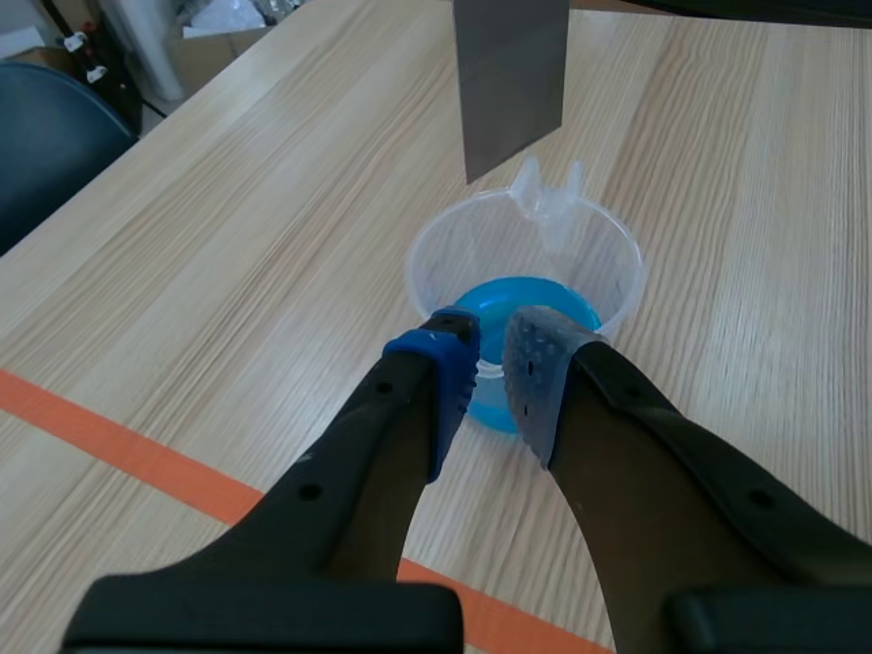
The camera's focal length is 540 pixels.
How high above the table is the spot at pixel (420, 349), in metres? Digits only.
0.140
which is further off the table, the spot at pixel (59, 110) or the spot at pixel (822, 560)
spot at pixel (822, 560)
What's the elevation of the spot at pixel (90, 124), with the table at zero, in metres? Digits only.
0.020
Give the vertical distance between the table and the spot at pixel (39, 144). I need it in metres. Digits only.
0.023
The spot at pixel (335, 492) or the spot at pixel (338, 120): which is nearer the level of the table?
spot at pixel (338, 120)
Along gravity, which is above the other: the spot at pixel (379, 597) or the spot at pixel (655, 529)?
spot at pixel (379, 597)
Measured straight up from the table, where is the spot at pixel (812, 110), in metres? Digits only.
0.000
